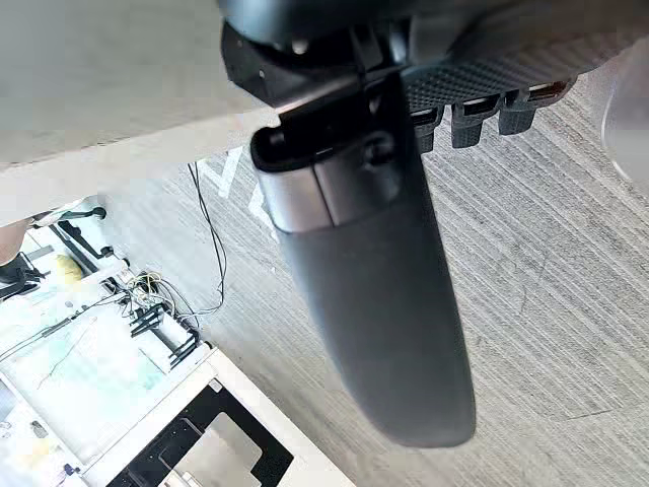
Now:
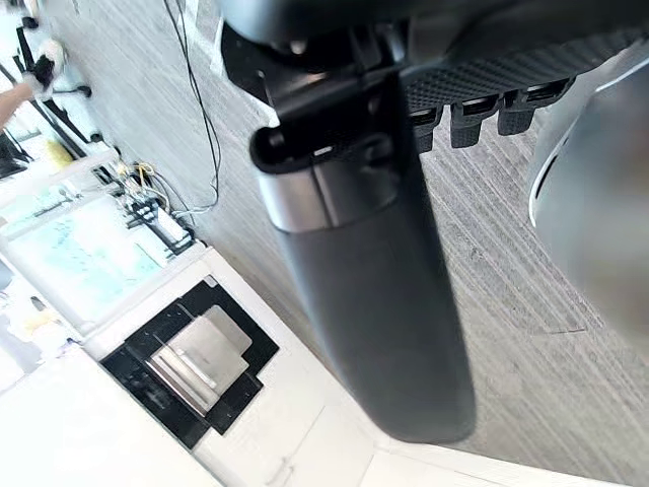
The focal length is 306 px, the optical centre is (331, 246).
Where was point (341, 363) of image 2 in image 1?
on the gripper
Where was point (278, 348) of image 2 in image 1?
[292, 458]
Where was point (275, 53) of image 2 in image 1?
on the gripper
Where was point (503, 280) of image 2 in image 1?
[514, 367]
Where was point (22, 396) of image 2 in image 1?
out of view
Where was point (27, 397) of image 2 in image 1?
out of view
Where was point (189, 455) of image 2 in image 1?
out of view
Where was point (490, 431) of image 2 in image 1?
out of view
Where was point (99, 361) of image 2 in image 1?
out of view
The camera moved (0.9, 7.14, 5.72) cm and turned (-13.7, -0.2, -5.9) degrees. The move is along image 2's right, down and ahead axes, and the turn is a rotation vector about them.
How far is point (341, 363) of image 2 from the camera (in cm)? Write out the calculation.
In image 1: it moves with the camera, so can't triangulate
Estimated depth ≈ 6.2 cm
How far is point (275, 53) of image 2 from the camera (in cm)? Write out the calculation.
In image 1: it moves with the camera, so can't triangulate
Estimated depth ≈ 4.5 cm
